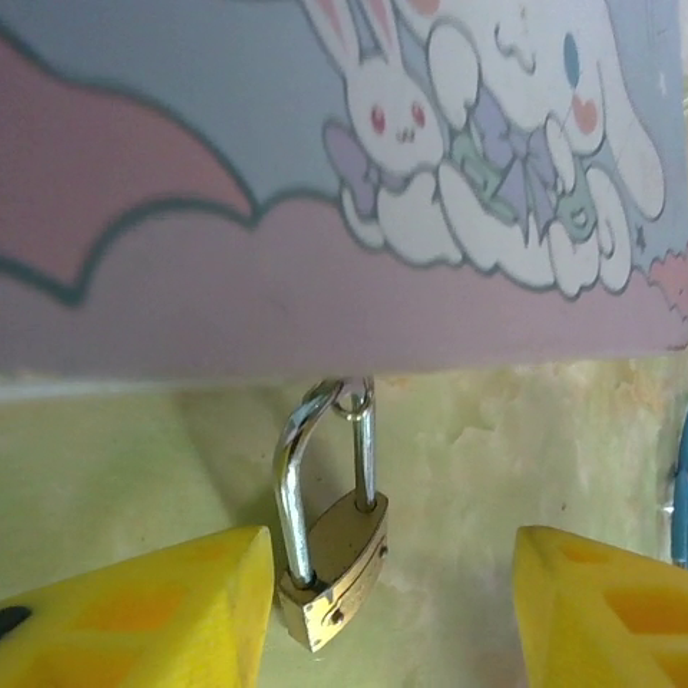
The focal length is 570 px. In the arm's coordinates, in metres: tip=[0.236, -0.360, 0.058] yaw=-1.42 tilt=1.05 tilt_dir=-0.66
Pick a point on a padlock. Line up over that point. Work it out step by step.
Padlock: pixel (336, 575)
Where the gripper would land: (281, 502)
Gap right in the picture: about 0.011 m
Gap up in the picture: about -0.015 m
Picture right, in the arm's axes = (cos(yaw), sin(yaw)) = (cos(-1.42), sin(-1.42)) = (0.150, -0.989)
Picture up, in the arm's axes = (-sin(yaw), cos(yaw)) = (0.989, 0.150)
Move = gap right * picture right + gap up * picture up = 0.011 * (0.150, -0.989) + (-0.015) * (0.989, 0.150) = (-0.013, -0.013) m
Goal = tip + move = (0.236, -0.360) + (-0.013, -0.013) = (0.223, -0.373) m
Length of the move = sqrt((-0.013)^2 + (-0.013)^2) = 0.018 m
Lined up before moving (within 0.02 m)? 0.018 < 0.02, so yes
